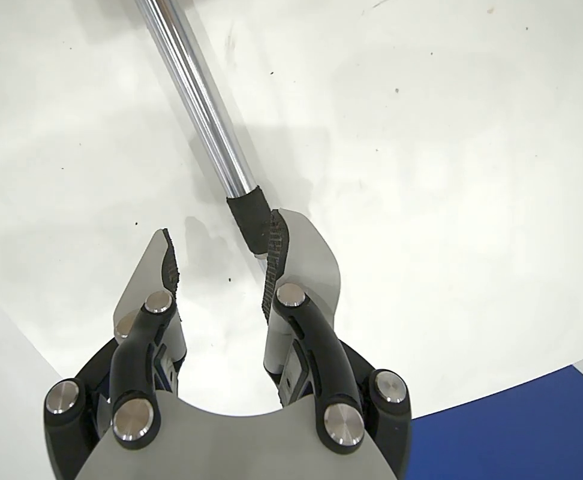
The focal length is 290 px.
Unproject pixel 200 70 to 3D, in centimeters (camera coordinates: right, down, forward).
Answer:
(-4.2, -7.6, 12.1)

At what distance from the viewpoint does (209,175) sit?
0.15 m

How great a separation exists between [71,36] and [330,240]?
163 mm

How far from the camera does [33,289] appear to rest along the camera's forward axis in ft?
0.52

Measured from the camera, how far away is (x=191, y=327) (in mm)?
185

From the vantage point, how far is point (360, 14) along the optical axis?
0.12 metres

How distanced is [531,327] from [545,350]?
3.5 cm

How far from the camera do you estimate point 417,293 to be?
19.7cm

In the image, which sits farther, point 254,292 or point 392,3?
point 254,292

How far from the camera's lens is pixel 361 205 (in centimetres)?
16.5

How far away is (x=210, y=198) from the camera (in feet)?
0.50

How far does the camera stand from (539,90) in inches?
5.93

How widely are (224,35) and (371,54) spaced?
6.8 centimetres

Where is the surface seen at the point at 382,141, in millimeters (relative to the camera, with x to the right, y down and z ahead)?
(46, -49, 151)

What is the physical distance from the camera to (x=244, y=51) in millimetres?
124

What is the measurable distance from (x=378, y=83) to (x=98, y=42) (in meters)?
0.13

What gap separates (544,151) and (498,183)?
0.099 ft

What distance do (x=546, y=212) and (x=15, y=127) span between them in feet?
0.98

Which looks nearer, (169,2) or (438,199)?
(169,2)

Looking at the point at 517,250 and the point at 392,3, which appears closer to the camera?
the point at 392,3

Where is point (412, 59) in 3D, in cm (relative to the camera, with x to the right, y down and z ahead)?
(5.7, -8.4, 13.6)
